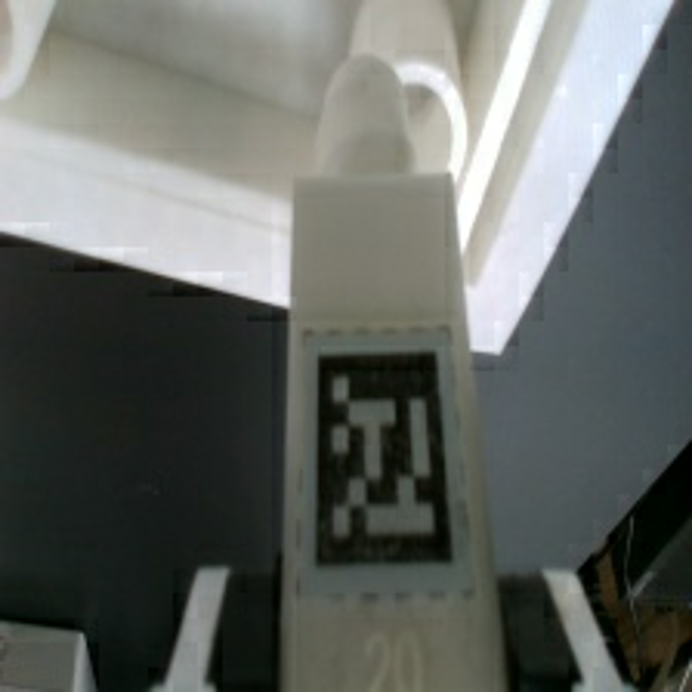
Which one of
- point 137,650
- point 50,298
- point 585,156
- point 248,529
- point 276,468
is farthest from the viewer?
point 137,650

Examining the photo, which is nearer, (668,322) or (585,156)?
(585,156)

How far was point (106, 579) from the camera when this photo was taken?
1.093 ft

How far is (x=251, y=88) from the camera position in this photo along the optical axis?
0.152m

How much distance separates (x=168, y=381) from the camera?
0.232 meters

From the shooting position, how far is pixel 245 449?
10.28 inches

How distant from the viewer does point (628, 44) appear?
0.122 m

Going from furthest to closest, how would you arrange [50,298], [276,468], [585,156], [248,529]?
[248,529] → [276,468] → [50,298] → [585,156]

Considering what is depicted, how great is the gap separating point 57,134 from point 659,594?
1296 millimetres

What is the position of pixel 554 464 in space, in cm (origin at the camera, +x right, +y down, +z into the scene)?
(11.3, 3.9, 27.1)

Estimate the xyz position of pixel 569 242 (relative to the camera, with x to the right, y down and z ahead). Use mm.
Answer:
(87, -22, 194)

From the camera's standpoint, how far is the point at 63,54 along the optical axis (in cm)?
14.1

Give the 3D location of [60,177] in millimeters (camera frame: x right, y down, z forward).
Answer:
(-82, -26, 138)

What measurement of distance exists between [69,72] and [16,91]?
0.044 feet

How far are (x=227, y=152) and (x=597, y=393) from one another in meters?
0.191

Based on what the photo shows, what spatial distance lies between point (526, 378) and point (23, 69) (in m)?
0.207

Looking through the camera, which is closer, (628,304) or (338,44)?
(338,44)

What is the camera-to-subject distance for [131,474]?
27.1 cm

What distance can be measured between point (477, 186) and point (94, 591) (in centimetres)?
31.8

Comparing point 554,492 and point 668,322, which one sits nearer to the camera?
point 668,322

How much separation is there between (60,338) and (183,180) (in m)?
0.115

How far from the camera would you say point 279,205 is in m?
0.143

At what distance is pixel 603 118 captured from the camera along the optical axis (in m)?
0.133
